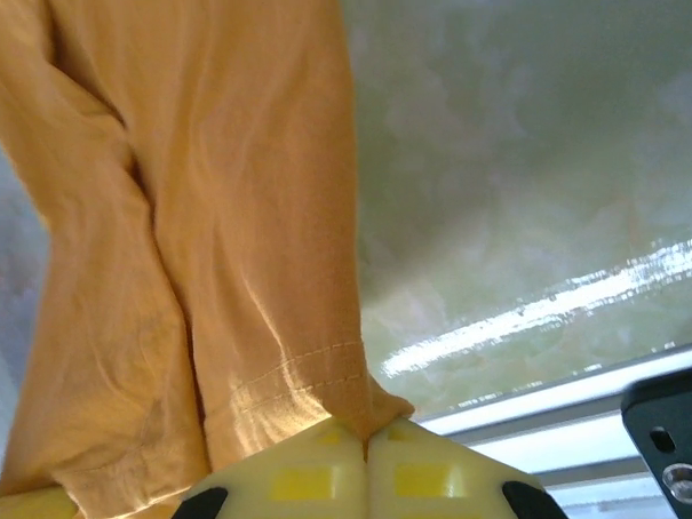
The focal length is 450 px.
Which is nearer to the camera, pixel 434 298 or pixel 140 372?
pixel 434 298

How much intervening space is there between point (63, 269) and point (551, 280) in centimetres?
27.5

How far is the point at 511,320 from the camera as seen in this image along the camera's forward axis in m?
0.184

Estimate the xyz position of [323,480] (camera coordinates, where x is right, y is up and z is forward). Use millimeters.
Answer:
(-4, -36, 72)

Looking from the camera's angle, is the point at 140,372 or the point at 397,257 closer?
the point at 397,257

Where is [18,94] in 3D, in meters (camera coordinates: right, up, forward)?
(-0.196, 0.099, 0.269)

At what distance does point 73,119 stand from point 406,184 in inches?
7.89

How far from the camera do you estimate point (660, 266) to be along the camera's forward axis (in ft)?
0.502

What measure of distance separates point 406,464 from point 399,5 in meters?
0.162

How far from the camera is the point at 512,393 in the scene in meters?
0.194

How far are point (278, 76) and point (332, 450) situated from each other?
15.7 cm

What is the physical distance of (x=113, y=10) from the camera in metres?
0.230

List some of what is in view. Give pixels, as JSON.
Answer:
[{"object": "stitched hem", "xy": [297, 370]}]

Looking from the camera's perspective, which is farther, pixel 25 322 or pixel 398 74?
pixel 25 322

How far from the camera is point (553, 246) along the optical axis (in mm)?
168

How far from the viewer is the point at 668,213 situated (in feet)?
0.483

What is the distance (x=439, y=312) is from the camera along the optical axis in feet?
0.651

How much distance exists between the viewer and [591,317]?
16.9 cm
